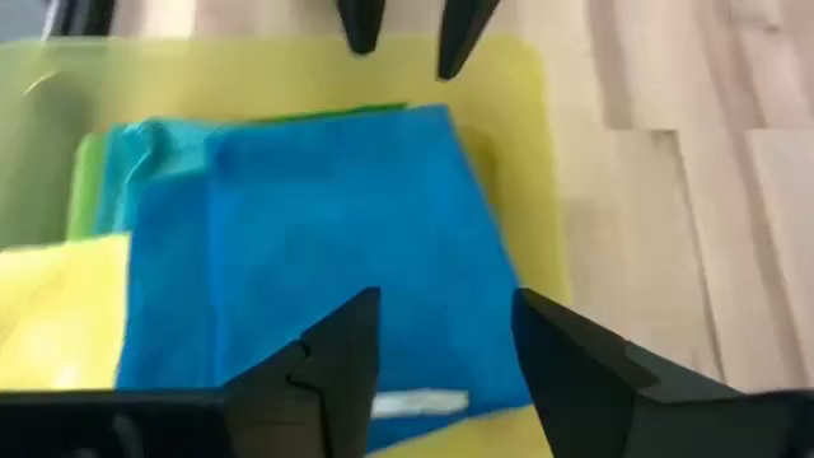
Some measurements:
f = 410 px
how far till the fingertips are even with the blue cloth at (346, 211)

77 mm.

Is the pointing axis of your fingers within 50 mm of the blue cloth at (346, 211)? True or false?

True.

